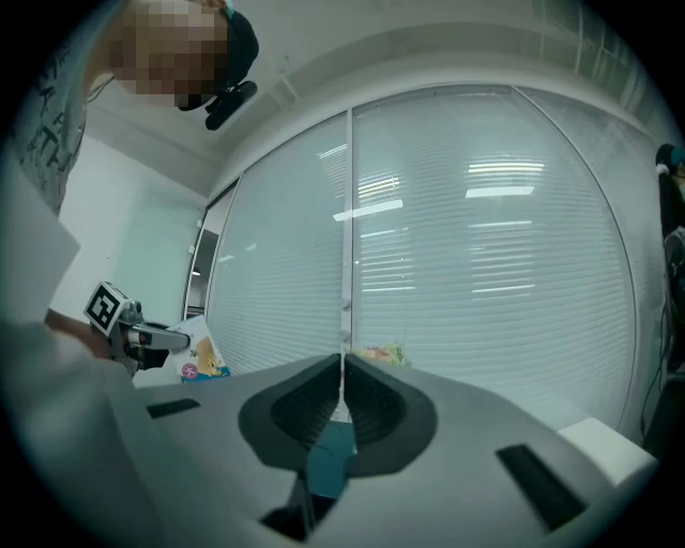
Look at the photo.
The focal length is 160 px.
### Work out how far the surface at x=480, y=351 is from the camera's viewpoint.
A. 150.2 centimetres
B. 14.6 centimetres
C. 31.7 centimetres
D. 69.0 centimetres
C

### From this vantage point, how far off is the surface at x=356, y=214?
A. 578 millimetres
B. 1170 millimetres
A

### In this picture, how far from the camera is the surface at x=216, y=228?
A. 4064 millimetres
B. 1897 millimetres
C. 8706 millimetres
B

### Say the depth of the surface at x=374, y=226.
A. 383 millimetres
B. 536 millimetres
B

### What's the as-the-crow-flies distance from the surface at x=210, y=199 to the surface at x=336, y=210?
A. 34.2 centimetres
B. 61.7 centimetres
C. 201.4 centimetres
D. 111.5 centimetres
C

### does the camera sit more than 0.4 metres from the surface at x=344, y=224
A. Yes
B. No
A

